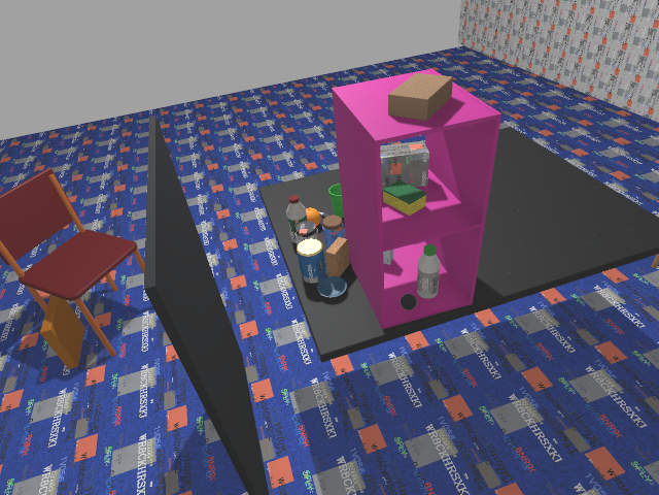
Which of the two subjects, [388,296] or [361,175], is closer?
[361,175]

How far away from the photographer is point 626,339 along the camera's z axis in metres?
2.103

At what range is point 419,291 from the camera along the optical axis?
45.80 inches

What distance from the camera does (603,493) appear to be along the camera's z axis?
63.30 inches

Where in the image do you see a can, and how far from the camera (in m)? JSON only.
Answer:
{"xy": [311, 260], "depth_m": 1.204}

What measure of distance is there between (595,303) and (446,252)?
154.6 cm

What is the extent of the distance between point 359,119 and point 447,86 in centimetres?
18.5

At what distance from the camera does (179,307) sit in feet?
3.145

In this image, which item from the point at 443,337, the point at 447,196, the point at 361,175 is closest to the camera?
the point at 361,175

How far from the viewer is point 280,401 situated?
2.028 m

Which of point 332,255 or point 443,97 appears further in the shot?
point 332,255

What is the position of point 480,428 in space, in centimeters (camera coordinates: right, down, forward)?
(63.1, 75.6, 183.9)

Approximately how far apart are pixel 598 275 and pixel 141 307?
2616mm

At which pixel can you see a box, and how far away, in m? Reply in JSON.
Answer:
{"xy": [338, 257], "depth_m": 1.231}

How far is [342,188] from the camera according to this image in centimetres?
116.7

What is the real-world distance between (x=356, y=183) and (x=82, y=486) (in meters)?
1.764

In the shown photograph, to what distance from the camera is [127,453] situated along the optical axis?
1907mm

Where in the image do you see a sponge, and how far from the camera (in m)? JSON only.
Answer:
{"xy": [405, 197], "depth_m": 1.021}

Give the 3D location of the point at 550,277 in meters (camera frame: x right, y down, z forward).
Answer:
(0.597, 0.082, 1.189)

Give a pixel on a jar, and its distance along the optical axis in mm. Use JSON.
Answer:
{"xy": [332, 229], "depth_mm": 1280}

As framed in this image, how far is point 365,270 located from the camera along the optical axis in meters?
1.138
